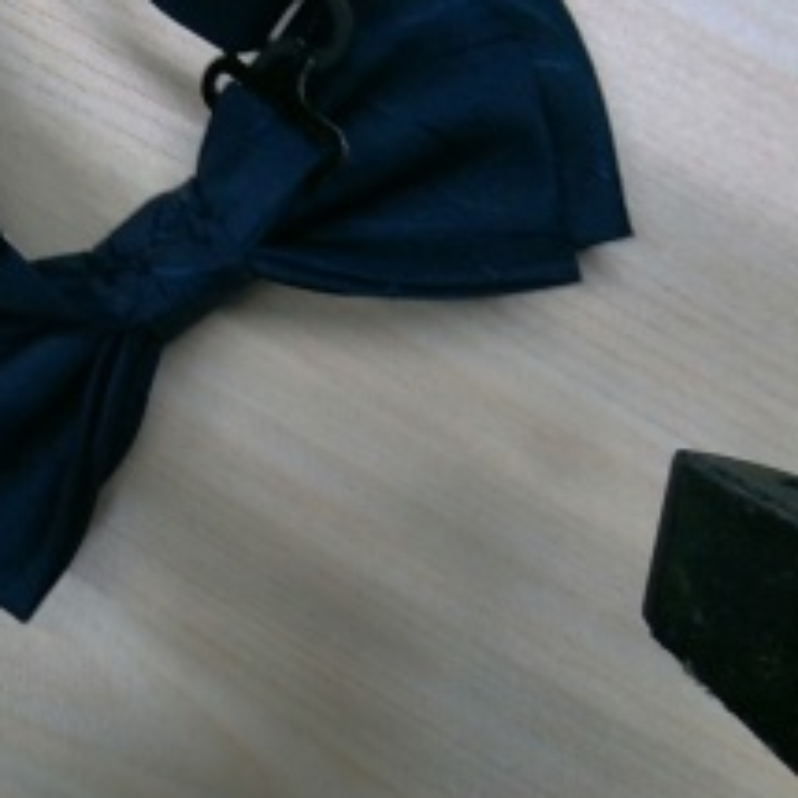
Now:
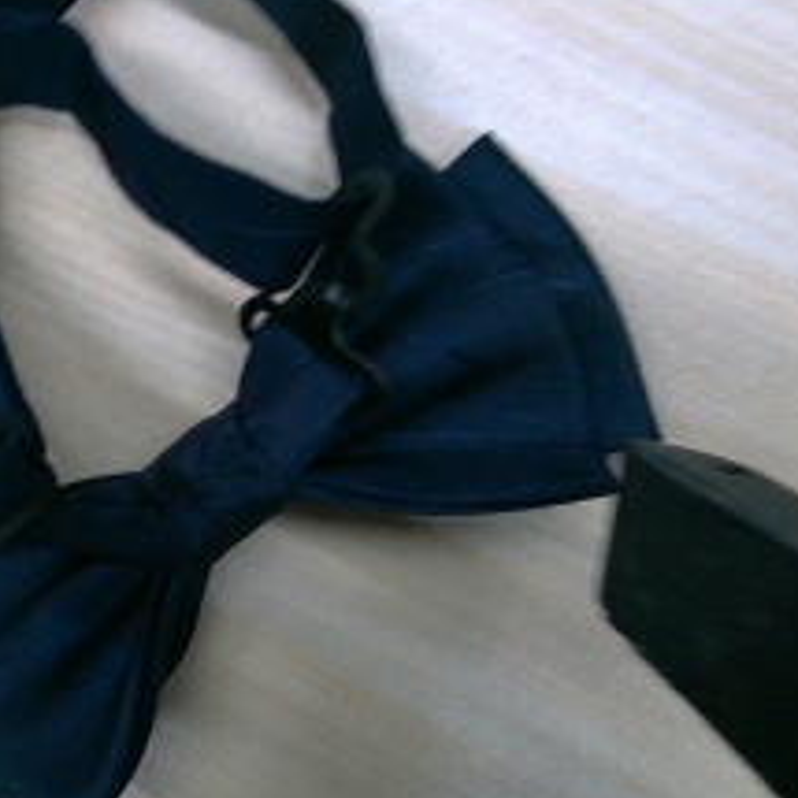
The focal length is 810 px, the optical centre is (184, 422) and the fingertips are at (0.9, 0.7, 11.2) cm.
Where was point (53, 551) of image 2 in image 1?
out of view
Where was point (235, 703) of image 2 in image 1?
[183, 500]
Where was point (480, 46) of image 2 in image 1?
out of view
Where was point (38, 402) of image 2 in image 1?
out of view
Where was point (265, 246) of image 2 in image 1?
out of view
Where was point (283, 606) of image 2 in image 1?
[237, 405]
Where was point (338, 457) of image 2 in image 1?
[298, 238]
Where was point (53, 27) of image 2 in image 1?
out of view
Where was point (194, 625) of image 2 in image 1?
[143, 411]
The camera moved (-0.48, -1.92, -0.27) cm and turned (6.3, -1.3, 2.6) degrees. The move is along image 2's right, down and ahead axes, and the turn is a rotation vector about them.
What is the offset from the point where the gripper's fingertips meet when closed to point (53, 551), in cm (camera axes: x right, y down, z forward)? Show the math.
In image 1: out of view, so can't triangulate
Estimated depth: about 11.8 cm
Right of the camera = (x - centre x) * depth / focal length = (53 - 184) * 11.8 / 810 = -1.9 cm
Down from the camera = (y - centre y) * depth / focal length = (551 - 422) * 11.8 / 810 = 1.9 cm
From the fingertips = (right, down, depth) - fingertips = (-1.9, 1.9, 11.8) - (0.9, 0.7, 11.2) = (-2.8, 1.2, 0.6) cm
Between the fingers? maybe
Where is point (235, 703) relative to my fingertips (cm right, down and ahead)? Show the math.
In image 1: (183, 500)
Lens distortion: small
Without the rotation = (183, 500) rotated by (-6.3, 1.3, -2.6) degrees = (207, 591)
Shift in y = 591 - 703 = -112 px
Pixels from centre = 591 - 422 = 169 px
Depth = (focal length * move down - pixels from centre * move ahead) / shift = (810 * (-1.92) - 169 * (-0.27)) / (-112) = (-1555.2 - (-45.63)) / (-112) = -1509.57 / (-112) = 13.5 cm
Right of the camera = (x - centre x) * depth / focal length = (235 - 184) * 13.5 / 810 = 0.8 cm
Down from the camera = (y - centre y) * depth / focal length = (703 - 422) * 13.5 / 810 = 4.7 cm
From the fingertips = (right, down, depth) - fingertips = (0.8, 4.7, 13.5) - (0.9, 0.7, 11.2) = (-0.1, 4.0, 2.3) cm
Between the fingers? no
